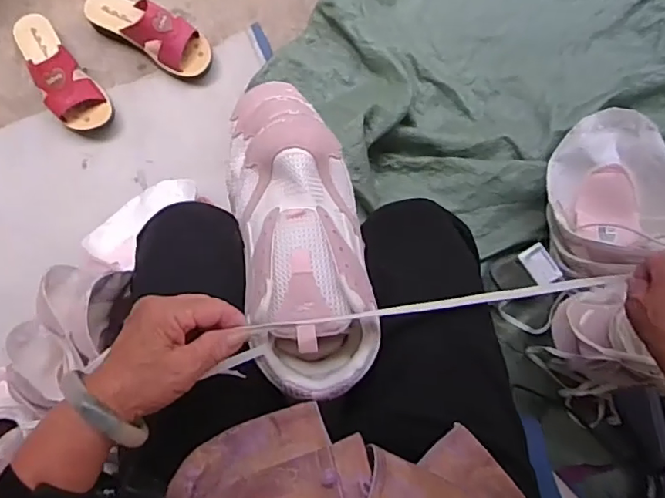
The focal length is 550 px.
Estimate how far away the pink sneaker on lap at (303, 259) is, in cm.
51.7
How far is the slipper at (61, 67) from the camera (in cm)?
90.7
